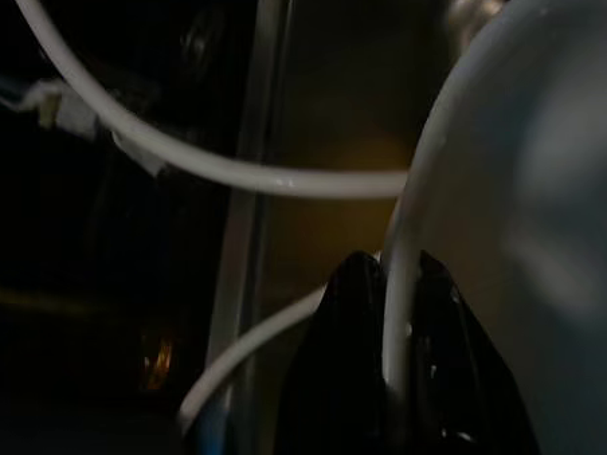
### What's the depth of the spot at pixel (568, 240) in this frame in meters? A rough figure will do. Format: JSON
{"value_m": 0.13}

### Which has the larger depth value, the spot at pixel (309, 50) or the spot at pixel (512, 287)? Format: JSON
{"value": "spot at pixel (309, 50)"}

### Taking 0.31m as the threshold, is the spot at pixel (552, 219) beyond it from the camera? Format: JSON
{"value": false}

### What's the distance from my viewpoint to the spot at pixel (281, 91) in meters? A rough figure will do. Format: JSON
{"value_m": 0.40}

